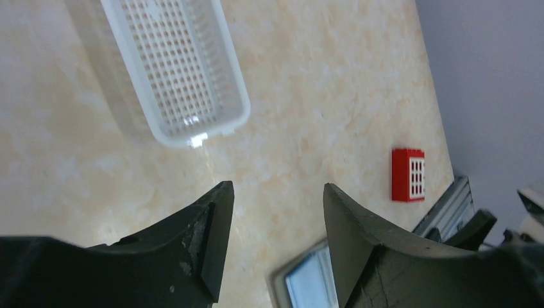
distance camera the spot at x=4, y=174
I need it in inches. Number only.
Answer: 8.4
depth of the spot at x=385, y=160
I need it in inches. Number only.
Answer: 20.3
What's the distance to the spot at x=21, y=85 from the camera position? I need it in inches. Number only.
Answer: 8.7
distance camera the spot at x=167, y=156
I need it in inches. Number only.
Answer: 11.3
